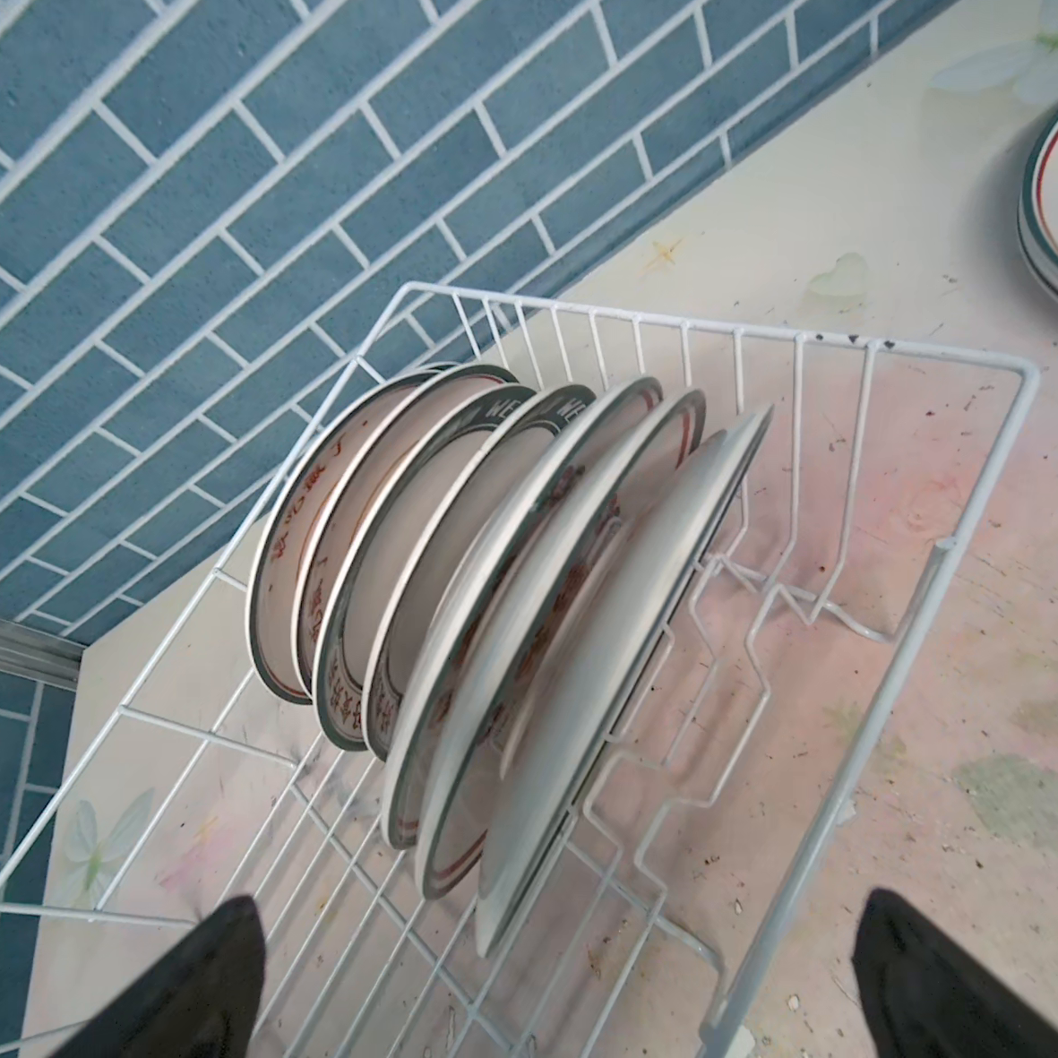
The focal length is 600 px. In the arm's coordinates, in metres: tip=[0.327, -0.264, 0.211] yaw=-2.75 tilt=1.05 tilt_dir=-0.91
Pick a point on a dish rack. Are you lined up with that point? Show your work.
Dish rack: pixel (383, 981)
Going straight down, the gripper lands at: (745, 933)
Offset right in the image ≈ -0.191 m
Offset up in the image ≈ -0.017 m
Image right, in the arm's axes = (cos(yaw), sin(yaw)) = (cos(-2.75), sin(-2.75)) = (-0.924, -0.382)
Image up, in the arm's axes = (-sin(yaw), cos(yaw)) = (0.382, -0.924)
Move = offset right × image right + offset up × image up = -0.191 × (-0.924, -0.382) + (-0.017) × (0.382, -0.924) = (0.170, 0.089) m
Goal = tip + move = (0.327, -0.264) + (0.170, 0.089) = (0.497, -0.175) m
Length of the move = √(0.170² + 0.089²) = 0.192 m
Lined up (within 0.02 m)? 0.192 ≥ 0.02, so no
